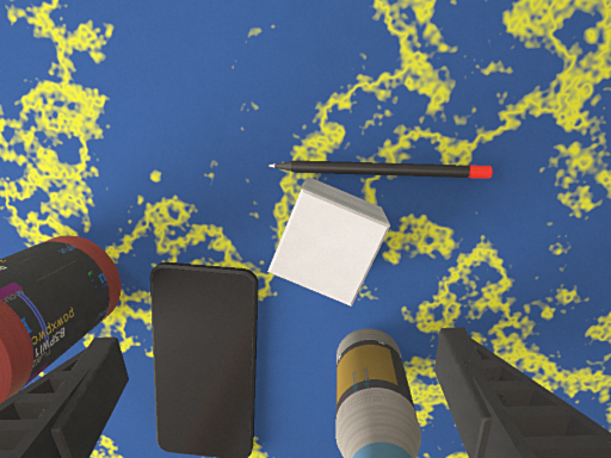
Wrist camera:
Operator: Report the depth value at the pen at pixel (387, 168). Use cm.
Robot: 24.3 cm
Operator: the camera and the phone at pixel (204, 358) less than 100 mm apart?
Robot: No
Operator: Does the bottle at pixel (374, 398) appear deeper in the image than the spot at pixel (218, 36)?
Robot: No
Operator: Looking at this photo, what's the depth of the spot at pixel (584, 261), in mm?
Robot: 255 mm
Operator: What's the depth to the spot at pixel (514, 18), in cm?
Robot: 22.5 cm
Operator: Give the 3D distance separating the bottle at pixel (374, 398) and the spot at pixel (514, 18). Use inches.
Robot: 8.5 in
